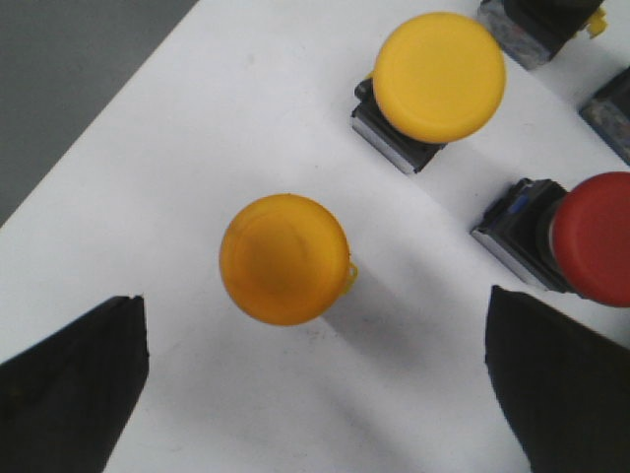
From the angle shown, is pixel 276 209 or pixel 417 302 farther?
pixel 417 302

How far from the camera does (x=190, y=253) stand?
0.21m

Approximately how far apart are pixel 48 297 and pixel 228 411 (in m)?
0.09

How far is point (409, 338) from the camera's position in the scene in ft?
0.69

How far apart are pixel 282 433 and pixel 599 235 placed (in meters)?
0.15

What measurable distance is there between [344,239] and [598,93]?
13.7cm

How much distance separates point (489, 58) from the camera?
5.47 inches

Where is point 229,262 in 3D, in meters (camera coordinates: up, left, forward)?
(-0.014, 0.025, 0.139)

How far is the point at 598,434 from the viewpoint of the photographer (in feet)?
0.23

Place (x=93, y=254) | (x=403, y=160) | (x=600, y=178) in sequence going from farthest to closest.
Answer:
(x=93, y=254) → (x=403, y=160) → (x=600, y=178)

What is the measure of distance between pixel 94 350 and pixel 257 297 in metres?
0.06

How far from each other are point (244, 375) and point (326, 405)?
0.123 feet

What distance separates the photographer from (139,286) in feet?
0.70

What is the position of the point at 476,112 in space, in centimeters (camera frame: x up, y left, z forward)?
(2.9, -4.6, 13.8)

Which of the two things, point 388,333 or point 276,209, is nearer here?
point 276,209

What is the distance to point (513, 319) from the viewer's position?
9.5 cm

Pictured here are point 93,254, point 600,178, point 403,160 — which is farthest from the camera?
point 93,254

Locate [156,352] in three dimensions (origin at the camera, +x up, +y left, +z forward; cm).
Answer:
(-6.0, 7.0, 21.1)

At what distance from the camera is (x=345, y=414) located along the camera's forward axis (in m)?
0.21

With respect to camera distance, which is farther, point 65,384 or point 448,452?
point 448,452

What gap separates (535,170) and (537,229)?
0.191ft

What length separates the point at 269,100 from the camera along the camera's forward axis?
0.706ft

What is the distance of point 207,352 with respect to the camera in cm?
21.1
